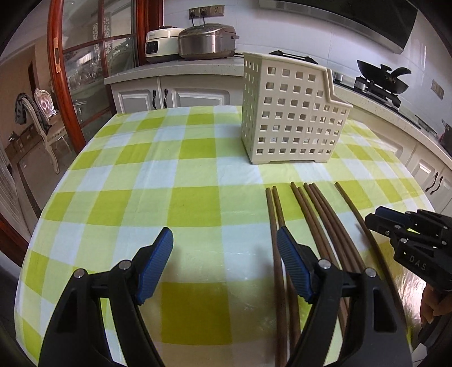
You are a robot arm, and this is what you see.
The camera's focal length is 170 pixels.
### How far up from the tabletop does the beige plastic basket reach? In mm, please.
143 mm

